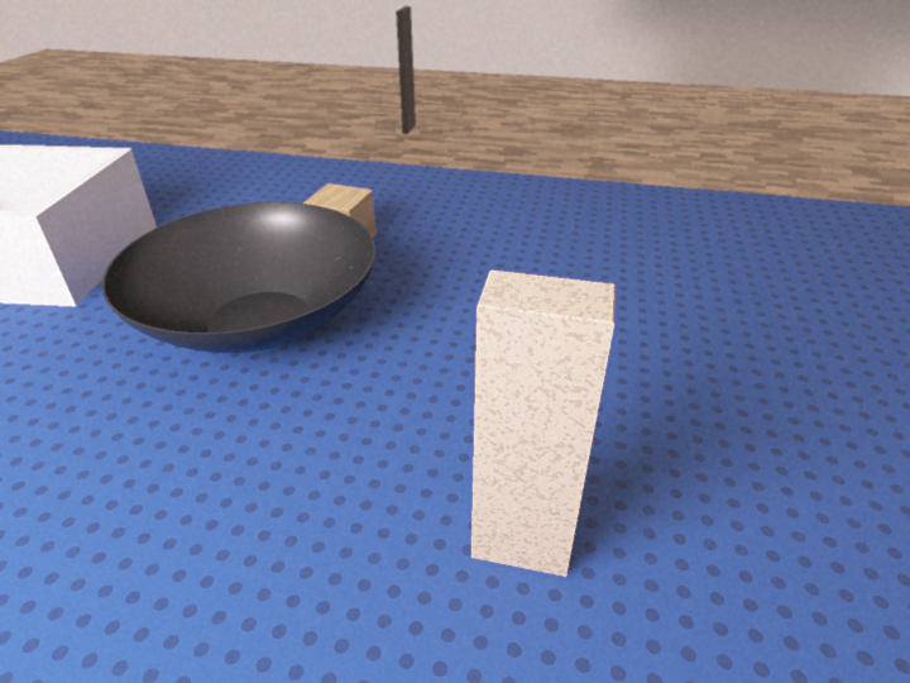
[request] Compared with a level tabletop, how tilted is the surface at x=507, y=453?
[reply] 90°.
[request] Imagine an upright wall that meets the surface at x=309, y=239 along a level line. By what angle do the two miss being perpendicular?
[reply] 46°.
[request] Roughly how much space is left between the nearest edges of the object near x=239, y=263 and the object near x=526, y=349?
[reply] 0.162 meters.
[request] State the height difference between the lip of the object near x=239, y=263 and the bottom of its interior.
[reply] 0.057 meters.
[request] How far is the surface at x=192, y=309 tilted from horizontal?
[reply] 34°.
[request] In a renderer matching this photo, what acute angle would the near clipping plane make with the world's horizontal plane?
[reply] 53°.
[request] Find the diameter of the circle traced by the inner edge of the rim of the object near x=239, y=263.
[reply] 0.195 meters.
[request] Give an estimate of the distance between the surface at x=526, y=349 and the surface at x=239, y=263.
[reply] 0.379 meters.
